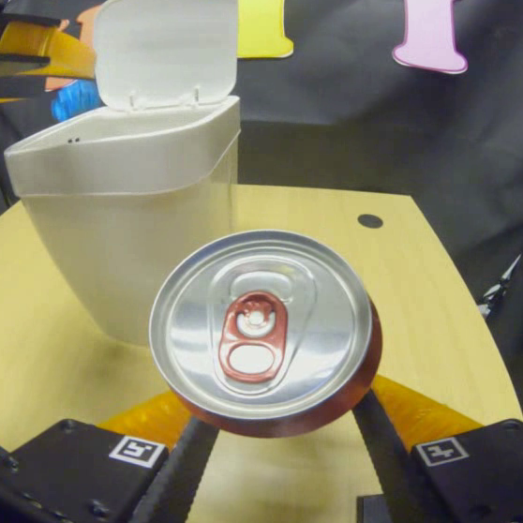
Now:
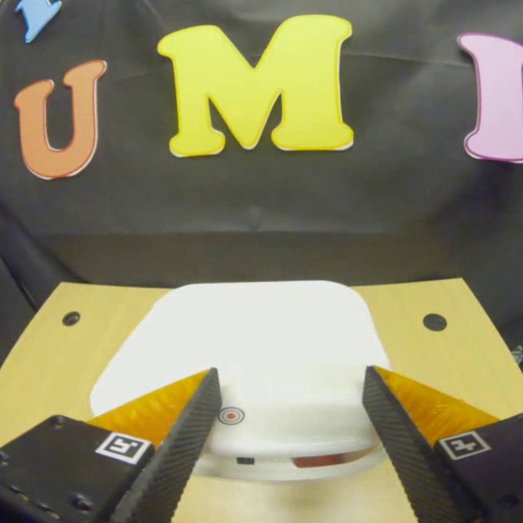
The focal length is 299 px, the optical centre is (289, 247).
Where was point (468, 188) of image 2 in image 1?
[402, 94]
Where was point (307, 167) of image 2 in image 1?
[254, 70]
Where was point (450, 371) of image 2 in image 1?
[376, 261]
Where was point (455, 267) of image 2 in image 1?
[401, 180]
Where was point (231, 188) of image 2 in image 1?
hidden
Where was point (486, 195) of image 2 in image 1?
[426, 105]
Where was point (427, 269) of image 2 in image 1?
[370, 177]
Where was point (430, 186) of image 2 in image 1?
[363, 89]
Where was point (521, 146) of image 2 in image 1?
[451, 60]
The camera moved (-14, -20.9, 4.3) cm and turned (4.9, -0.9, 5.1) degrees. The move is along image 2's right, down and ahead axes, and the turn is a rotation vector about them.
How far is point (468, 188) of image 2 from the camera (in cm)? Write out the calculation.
In image 1: (402, 94)
Lens distortion: too large to triangulate
Depth ≈ 50.9 cm
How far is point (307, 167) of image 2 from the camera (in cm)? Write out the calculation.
In image 1: (254, 70)
Lens distortion: too large to triangulate
Depth ≈ 52.5 cm
